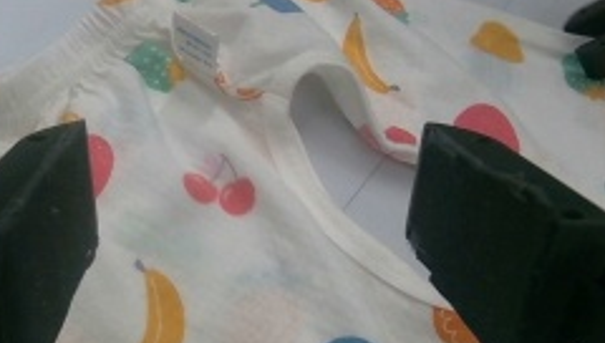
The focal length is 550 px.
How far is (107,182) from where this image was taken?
202 millimetres

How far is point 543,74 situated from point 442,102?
6.5 cm

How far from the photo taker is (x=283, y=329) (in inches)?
7.39

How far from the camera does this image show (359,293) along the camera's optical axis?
0.204m

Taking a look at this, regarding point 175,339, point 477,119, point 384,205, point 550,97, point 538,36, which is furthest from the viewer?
point 538,36

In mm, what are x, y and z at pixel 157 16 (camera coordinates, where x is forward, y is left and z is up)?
(258, 69, 74)

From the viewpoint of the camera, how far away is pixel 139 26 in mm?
251

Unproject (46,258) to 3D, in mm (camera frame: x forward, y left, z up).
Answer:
(81, 41, -14)

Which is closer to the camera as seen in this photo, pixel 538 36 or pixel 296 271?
pixel 296 271

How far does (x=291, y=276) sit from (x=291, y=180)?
44 mm

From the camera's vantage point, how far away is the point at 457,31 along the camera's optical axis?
1.025 ft

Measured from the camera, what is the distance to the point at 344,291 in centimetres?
20.3

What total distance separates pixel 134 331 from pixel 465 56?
21.9 cm

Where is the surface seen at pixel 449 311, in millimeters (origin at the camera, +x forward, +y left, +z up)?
(209, -53, -52)

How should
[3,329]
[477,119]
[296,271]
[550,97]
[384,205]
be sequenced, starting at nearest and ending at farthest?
[3,329], [296,271], [384,205], [477,119], [550,97]

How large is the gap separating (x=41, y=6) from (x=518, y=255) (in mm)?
242

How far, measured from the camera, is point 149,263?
18.8 cm

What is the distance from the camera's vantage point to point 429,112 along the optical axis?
0.892 feet

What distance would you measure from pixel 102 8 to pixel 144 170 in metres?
0.088

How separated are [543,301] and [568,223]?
13 millimetres

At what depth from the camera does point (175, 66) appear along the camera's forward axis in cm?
24.2

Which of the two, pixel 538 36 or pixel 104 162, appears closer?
pixel 104 162

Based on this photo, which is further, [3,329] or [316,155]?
[316,155]
